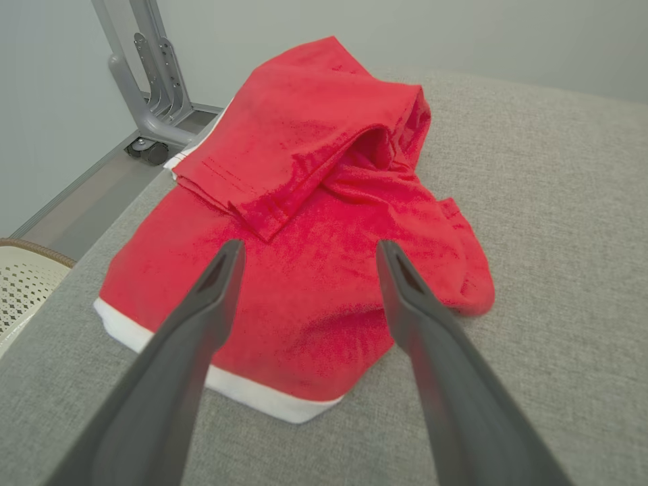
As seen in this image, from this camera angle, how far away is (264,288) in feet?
0.469

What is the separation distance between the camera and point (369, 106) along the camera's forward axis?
0.168 m

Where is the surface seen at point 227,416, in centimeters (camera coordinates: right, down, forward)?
(-4.1, 7.4, 13.8)

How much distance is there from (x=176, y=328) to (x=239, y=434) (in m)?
0.088

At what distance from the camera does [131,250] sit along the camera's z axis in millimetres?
163

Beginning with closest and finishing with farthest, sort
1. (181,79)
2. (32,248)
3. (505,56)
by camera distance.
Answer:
(32,248)
(505,56)
(181,79)

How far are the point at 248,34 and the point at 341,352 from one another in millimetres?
731

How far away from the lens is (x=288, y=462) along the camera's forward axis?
129 millimetres

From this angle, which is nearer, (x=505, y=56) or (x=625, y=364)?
(x=625, y=364)

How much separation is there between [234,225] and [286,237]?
0.028 m

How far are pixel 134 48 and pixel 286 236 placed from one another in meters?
0.821

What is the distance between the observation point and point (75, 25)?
529mm

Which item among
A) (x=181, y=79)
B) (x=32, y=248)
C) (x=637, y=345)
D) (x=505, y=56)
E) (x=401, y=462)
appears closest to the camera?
(x=401, y=462)

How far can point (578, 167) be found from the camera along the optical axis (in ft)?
0.742

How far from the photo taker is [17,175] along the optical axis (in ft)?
1.672

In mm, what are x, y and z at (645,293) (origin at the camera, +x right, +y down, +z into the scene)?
(159, 25, 167)

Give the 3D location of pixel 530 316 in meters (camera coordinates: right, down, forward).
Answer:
(0.097, 0.035, 0.161)

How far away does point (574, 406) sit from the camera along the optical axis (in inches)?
5.47

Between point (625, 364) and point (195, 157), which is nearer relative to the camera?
point (625, 364)

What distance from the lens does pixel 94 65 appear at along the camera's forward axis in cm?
58.9

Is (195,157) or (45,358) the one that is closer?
(45,358)

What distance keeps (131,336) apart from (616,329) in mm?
221

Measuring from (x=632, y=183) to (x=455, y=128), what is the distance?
0.380 ft
